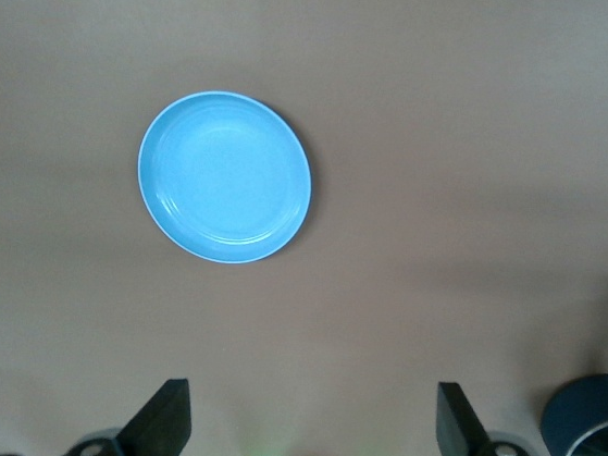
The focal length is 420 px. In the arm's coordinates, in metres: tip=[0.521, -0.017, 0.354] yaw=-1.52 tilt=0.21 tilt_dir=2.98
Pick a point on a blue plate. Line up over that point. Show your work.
Blue plate: pixel (223, 167)
Spot straight below the gripper: (346, 195)
Gap right in the image: about -0.142 m
Gap up in the image: about 0.036 m
Image right, in the arm's axes = (cos(yaw), sin(yaw)) = (cos(-1.52), sin(-1.52)) = (0.051, -0.999)
Image up, in the arm's axes = (-sin(yaw), cos(yaw)) = (0.999, 0.051)
Move = gap right * image right + gap up * image up = -0.142 * (0.051, -0.999) + 0.036 * (0.999, 0.051) = (0.029, 0.144) m
Goal = tip + move = (0.521, -0.017) + (0.029, 0.144) = (0.550, 0.127) m
Length of the move = sqrt(0.029^2 + 0.144^2) = 0.147 m
Already lined up (within 0.02 m)? 0.147 >= 0.02, so no
